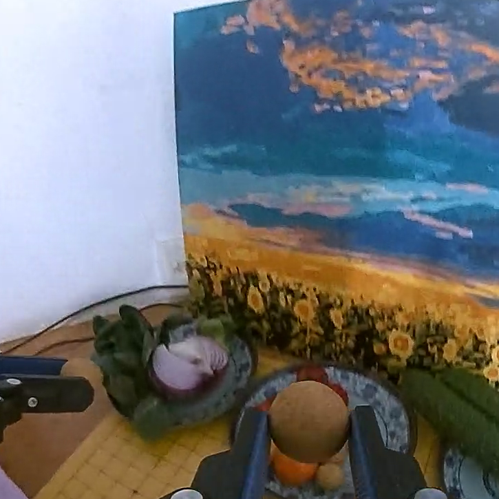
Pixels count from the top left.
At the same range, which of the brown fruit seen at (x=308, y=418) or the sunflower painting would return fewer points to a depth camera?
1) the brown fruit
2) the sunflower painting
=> 1
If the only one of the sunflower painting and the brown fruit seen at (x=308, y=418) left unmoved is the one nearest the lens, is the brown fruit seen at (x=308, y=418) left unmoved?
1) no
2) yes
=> 2
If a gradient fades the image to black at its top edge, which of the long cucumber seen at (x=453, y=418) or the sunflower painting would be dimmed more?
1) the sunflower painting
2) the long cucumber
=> 1
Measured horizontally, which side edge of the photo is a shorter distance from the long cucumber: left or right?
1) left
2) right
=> 2
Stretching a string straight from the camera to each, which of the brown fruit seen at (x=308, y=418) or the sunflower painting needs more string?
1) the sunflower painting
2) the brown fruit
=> 1
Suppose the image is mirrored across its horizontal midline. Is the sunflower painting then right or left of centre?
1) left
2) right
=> 2
